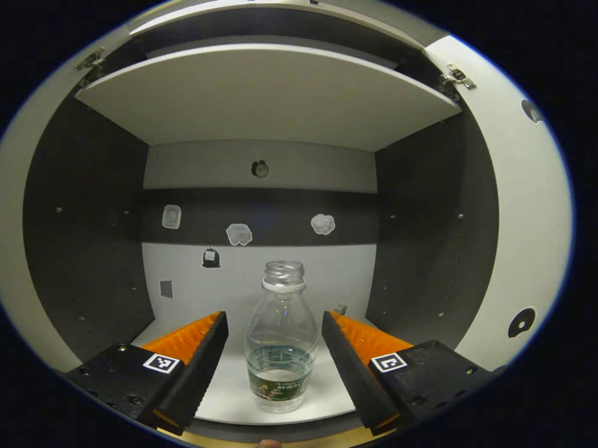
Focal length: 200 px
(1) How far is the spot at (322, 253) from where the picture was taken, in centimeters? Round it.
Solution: Approximately 36 cm
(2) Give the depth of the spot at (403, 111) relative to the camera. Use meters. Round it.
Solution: Approximately 0.21 m
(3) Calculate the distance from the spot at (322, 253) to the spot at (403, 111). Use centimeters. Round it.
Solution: Approximately 30 cm
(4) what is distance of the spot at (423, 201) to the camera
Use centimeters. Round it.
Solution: Approximately 27 cm
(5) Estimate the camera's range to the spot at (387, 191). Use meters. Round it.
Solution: Approximately 0.36 m
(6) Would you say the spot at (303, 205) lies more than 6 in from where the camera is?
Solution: Yes
